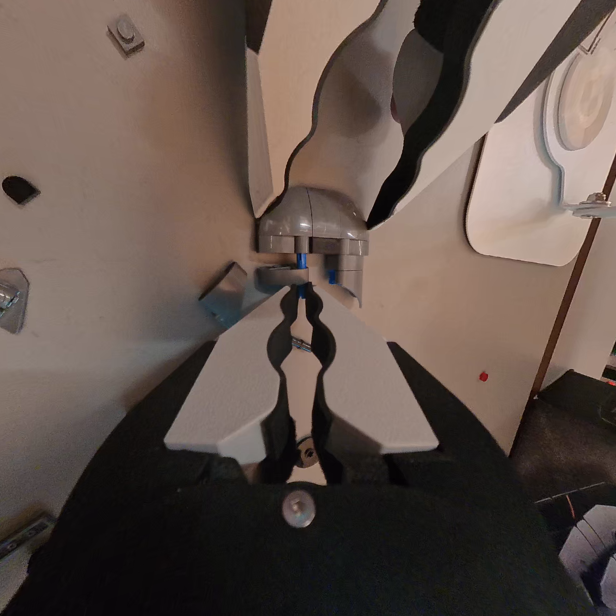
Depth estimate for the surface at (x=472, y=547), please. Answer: About 1.8 in from the camera.
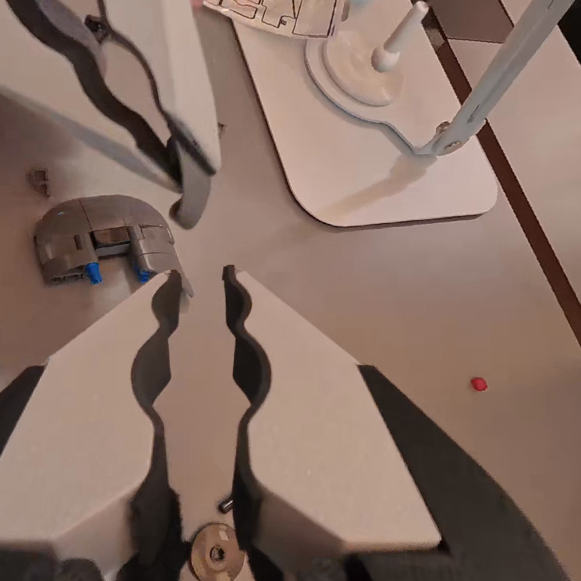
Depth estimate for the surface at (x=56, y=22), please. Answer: About 5.8 in from the camera.
